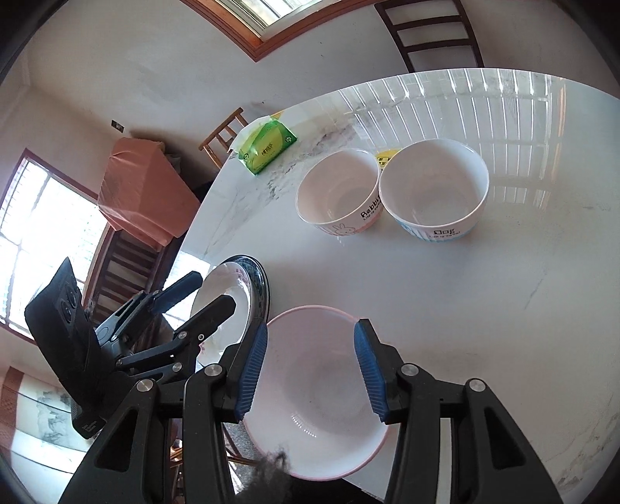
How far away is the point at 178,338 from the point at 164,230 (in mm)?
2329

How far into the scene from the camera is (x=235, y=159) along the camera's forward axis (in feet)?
2.215

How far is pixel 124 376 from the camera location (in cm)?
10.9

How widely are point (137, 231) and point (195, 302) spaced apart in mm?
2304

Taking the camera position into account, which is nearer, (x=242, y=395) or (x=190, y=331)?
(x=242, y=395)

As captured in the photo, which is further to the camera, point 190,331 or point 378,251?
point 378,251

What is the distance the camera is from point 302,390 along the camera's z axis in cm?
19.4

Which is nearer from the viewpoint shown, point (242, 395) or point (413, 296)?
point (242, 395)

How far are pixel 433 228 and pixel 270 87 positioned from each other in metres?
1.345

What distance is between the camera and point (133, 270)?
7.396ft

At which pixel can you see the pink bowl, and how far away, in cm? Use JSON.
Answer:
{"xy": [338, 191], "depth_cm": 31.9}

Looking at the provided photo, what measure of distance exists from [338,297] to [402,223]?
119mm

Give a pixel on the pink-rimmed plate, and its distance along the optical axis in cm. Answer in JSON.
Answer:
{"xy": [310, 392], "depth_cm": 19.3}

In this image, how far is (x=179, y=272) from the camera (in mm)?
593

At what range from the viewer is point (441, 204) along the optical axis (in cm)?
24.1

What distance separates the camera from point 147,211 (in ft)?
5.877

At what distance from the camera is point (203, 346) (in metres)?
0.360

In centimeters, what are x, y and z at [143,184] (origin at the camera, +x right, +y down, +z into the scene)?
(-151.1, -72.0, 170.6)

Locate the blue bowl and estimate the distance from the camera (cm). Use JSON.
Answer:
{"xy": [433, 194], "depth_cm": 24.9}

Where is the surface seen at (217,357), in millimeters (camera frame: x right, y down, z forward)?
(-144, 148, 337)
